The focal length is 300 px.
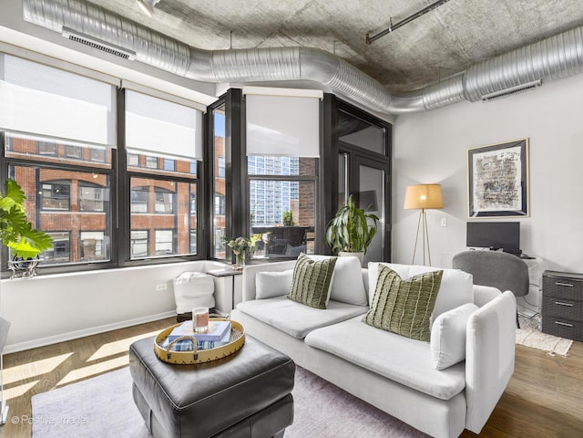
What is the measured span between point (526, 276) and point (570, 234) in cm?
93

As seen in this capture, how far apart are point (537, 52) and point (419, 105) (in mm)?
1353

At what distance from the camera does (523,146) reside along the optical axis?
3.76 m

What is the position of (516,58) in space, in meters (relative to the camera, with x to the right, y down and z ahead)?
(2.43, -1.72, 3.22)

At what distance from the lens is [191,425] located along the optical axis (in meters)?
1.22

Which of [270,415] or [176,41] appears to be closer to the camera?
[270,415]

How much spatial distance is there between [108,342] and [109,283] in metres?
0.65

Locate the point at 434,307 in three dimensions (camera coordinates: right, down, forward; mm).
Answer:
(930, 570, 1937)

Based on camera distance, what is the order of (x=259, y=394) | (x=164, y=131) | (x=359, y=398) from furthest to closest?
(x=164, y=131), (x=359, y=398), (x=259, y=394)

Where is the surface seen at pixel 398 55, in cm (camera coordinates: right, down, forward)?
(135, -206, 376)

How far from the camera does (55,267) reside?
3.17m

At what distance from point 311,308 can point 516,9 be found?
3.47 m

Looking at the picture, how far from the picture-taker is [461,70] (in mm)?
4152

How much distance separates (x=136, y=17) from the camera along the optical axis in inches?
121

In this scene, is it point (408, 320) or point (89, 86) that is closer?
point (408, 320)

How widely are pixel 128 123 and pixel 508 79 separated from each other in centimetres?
442

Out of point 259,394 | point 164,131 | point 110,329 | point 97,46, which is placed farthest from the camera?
point 164,131

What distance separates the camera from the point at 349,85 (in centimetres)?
359

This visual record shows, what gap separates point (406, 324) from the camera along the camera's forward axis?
190 centimetres

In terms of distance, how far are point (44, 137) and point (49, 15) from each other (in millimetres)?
1211

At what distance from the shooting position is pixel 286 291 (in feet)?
9.78

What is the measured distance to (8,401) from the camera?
1.97 metres
